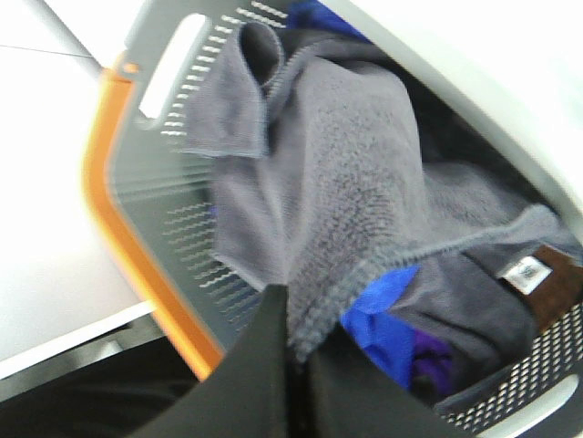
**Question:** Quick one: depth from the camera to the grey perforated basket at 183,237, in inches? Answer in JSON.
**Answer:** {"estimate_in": 17.0}

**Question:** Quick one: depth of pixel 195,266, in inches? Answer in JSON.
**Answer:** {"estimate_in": 16.4}

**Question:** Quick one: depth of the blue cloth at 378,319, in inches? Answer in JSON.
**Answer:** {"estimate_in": 16.8}

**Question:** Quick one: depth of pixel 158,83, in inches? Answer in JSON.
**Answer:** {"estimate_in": 14.8}

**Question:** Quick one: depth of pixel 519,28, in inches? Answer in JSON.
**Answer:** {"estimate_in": 14.5}

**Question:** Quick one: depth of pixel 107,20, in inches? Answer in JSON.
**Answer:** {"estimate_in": 23.8}

